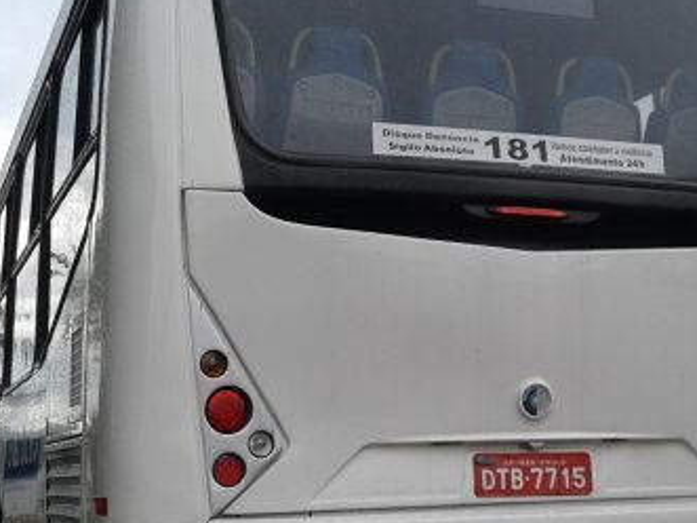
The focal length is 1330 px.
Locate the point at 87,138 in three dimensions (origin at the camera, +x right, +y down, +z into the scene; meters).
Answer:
(-0.90, -0.43, 4.68)

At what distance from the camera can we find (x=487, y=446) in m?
4.24

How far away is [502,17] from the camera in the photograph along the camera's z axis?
179 inches

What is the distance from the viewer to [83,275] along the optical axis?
449 cm

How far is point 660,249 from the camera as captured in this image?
4556 millimetres

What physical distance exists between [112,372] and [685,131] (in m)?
2.21

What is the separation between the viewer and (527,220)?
174 inches

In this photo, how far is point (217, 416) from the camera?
13.0 feet

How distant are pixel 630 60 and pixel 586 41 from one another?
18cm

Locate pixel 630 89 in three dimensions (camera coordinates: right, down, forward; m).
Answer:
(0.99, -0.61, 4.68)

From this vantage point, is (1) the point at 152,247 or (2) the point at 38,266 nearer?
(1) the point at 152,247

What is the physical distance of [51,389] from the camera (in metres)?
5.04

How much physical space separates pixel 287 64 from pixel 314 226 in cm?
55

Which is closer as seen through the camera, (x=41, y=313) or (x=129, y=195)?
(x=129, y=195)

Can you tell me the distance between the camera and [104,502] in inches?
155

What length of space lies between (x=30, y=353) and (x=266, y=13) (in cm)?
225

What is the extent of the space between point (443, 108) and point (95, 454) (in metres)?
1.56

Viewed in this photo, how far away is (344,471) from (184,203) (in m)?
0.94

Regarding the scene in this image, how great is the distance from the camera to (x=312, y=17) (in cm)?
434

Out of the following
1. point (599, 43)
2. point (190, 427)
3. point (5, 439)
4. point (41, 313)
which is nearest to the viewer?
point (190, 427)

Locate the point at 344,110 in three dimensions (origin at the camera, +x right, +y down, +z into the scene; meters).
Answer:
(-0.01, -0.48, 4.26)

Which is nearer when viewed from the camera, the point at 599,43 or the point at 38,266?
the point at 599,43

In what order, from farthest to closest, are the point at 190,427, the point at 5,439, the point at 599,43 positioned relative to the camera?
the point at 5,439 > the point at 599,43 > the point at 190,427
